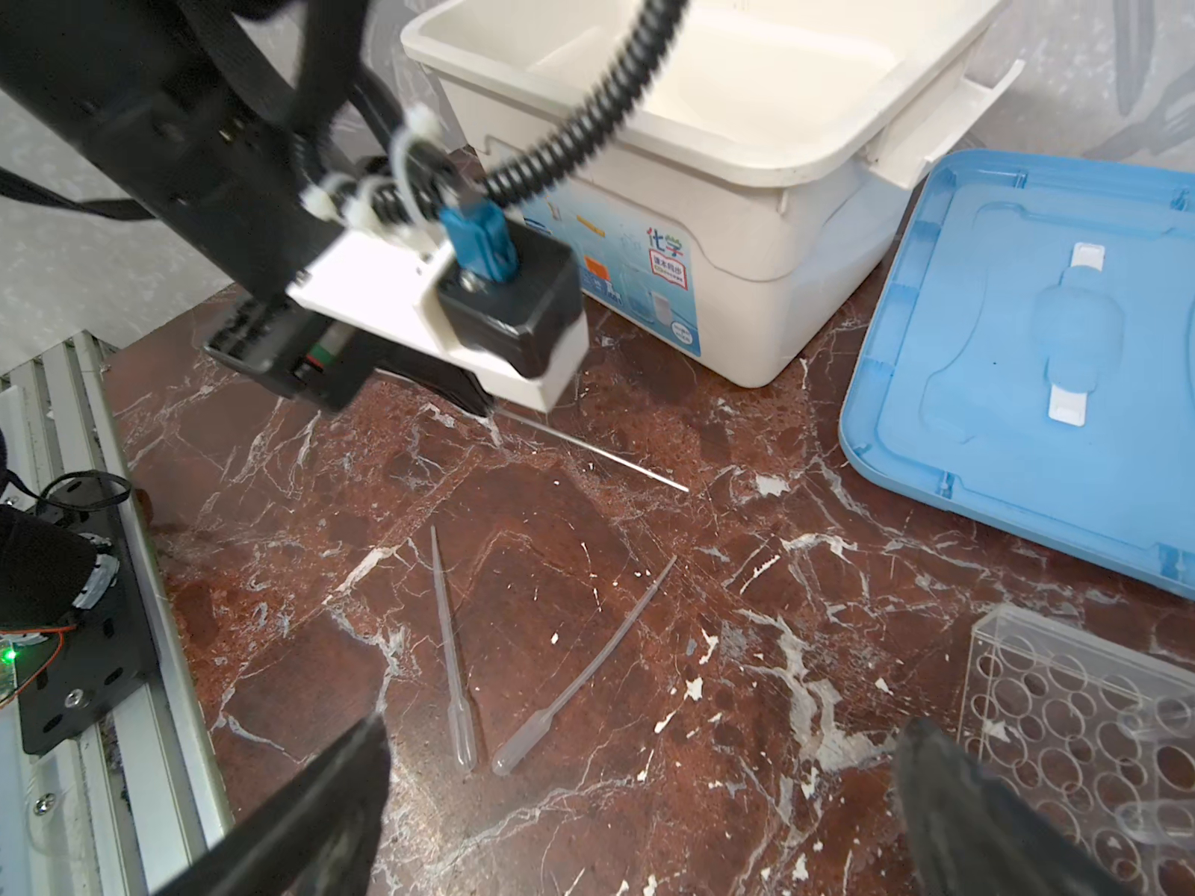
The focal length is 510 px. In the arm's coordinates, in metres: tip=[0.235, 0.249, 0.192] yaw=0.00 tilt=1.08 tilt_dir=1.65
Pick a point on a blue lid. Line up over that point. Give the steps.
Blue lid: pixel (1099, 390)
Going straight down, the gripper lands at: (688, 792)
Offset right in the image ≈ 0.271 m
Offset up in the image ≈ 0.196 m
Image right, in the arm's axes = (cos(yaw), sin(yaw)) = (cos(0.00), sin(0.00)) = (1.000, 0.000)
Image up, in the arm's axes = (-sin(yaw), cos(yaw)) = (0.000, 1.000)
Move = offset right × image right + offset up × image up = 0.271 × (1.000, 0.000) + 0.196 × (0.000, 1.000) = (0.271, 0.196) m
Goal = tip + move = (0.235, 0.249) + (0.271, 0.196) = (0.506, 0.445) m
Length of the move = √(0.271² + 0.196²) = 0.334 m
Already lined up (within 0.02 m)? 0.334 ≥ 0.02, so no
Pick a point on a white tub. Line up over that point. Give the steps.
White tub: pixel (731, 216)
Going straight down, the gripper lands at: (688, 792)
Offset right in the image ≈ 0.044 m
Offset up in the image ≈ 0.214 m
Image right, in the arm's axes = (cos(yaw), sin(yaw)) = (cos(0.00), sin(0.00)) = (1.000, 0.000)
Image up, in the arm's axes = (-sin(yaw), cos(yaw)) = (0.000, 1.000)
Move = offset right × image right + offset up × image up = 0.044 × (1.000, 0.000) + 0.214 × (0.000, 1.000) = (0.044, 0.214) m
Goal = tip + move = (0.235, 0.249) + (0.044, 0.214) = (0.279, 0.463) m
Length of the move = √(0.044² + 0.214²) = 0.218 m
Already lined up (within 0.02 m)? 0.218 ≥ 0.02, so no
